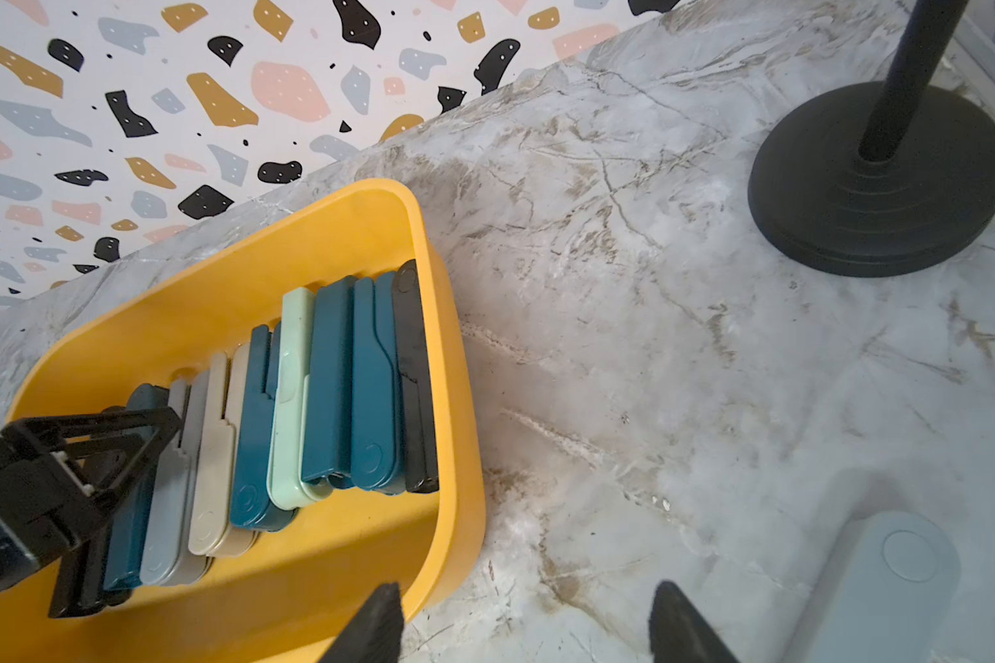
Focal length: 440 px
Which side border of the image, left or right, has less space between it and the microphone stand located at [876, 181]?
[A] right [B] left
A
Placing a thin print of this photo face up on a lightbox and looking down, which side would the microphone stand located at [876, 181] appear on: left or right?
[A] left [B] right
B
